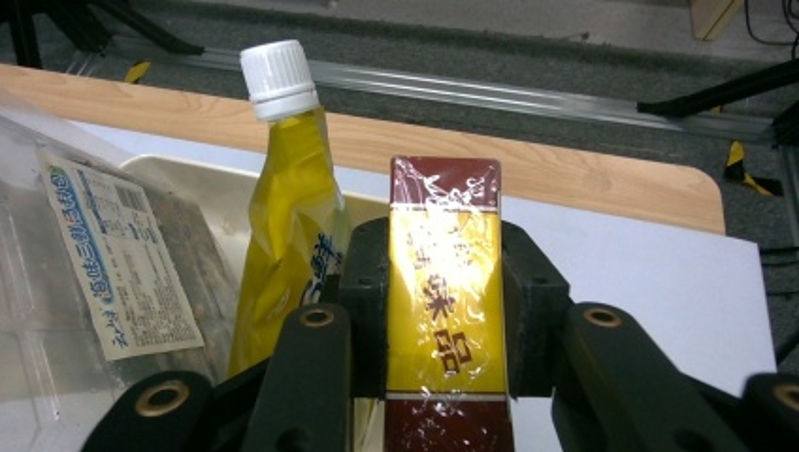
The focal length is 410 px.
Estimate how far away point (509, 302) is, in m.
0.08
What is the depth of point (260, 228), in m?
0.11
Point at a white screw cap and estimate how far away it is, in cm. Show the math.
Location: (281, 89)
Edges: (249, 88), (307, 71)
Apparent size = √((307 - 249)² + (88 - 71)²) = 60 px
Physical size ≈ 1.8 cm
Depth = focal length · physical size / apparent size = 410 · 1.8 / 60 = 12.3 cm
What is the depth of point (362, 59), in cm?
124.9
